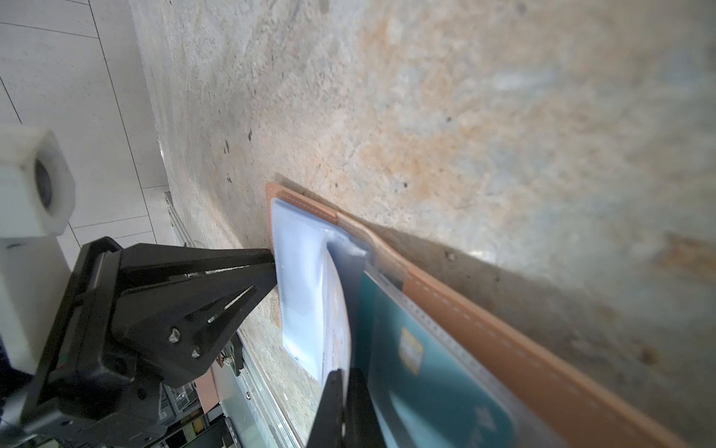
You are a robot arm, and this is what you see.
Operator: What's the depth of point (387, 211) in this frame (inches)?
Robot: 3.5 inches
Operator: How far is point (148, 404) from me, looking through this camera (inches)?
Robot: 5.3 inches
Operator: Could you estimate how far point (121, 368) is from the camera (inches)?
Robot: 4.7 inches
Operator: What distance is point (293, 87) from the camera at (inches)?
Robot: 4.5 inches
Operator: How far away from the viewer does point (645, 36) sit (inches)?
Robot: 1.6 inches
